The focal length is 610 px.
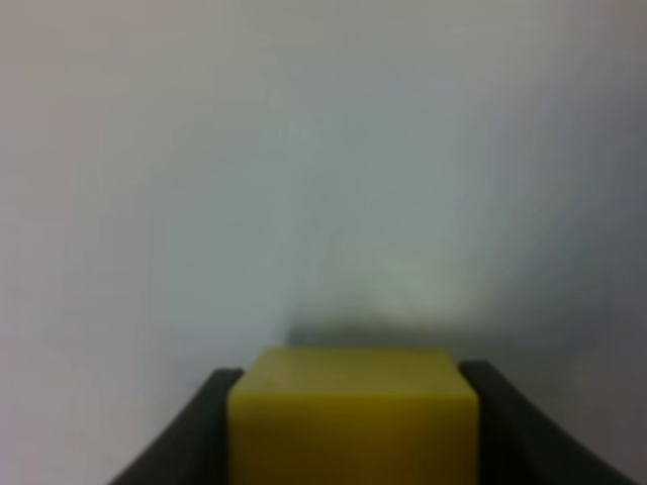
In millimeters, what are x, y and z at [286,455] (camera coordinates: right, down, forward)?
(-7, 36, 105)

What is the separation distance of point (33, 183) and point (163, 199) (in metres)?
0.035

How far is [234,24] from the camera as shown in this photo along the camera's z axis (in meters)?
0.143

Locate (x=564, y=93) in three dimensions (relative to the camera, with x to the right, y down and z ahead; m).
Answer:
(0.052, -0.032, 0.134)

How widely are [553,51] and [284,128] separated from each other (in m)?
0.061

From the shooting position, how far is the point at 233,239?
0.143 m

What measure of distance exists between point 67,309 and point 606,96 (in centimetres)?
13.4

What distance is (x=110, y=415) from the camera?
0.098 metres

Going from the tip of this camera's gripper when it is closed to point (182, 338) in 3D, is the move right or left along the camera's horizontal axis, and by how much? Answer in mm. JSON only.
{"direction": "left", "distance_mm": 37}

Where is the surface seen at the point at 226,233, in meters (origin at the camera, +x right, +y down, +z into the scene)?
(-0.023, -0.002, 0.143)

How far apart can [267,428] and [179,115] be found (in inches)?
3.03

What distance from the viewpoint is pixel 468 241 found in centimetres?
14.0

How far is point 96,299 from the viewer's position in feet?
0.494

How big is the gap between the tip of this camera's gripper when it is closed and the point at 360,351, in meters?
0.025

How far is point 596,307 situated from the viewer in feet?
0.448

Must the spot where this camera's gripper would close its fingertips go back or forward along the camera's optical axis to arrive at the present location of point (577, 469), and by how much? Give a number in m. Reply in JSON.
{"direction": "back", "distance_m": 0.021}

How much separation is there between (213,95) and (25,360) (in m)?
0.082

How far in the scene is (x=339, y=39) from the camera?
0.454 ft

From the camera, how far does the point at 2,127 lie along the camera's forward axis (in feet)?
0.515

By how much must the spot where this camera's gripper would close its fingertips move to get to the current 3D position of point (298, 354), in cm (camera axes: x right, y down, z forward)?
(-0.9, -0.5, 2.1)

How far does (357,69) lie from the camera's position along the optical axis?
13.8 cm
